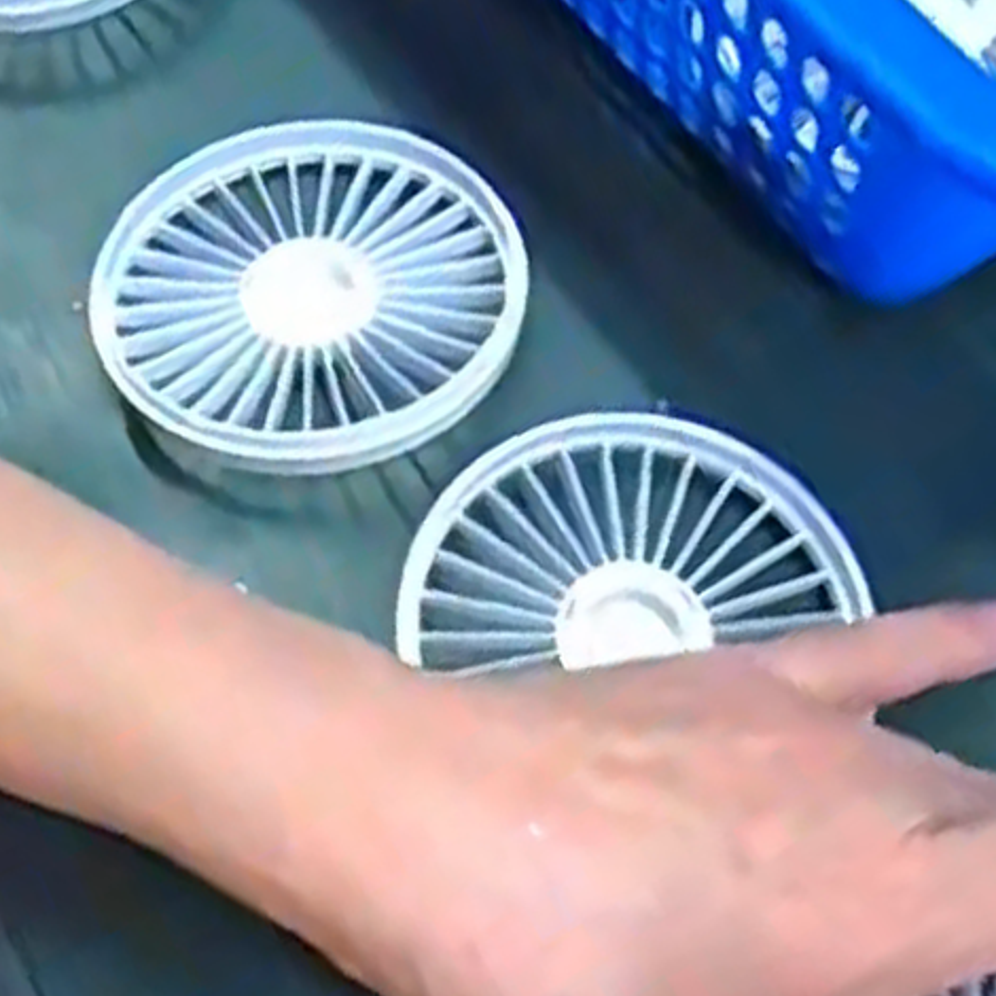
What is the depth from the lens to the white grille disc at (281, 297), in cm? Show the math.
Opposite edges: (86, 299), (528, 297)
Real span across the view ≈ 9.4 cm
Apparent span = √((528 − 86)² + (299 − 297)²) = 442 px
Focal length ≈ 1600 px
Depth = focal length × real span ÷ apparent span = 1600 × 9.4 ÷ 442 = 34.0 cm
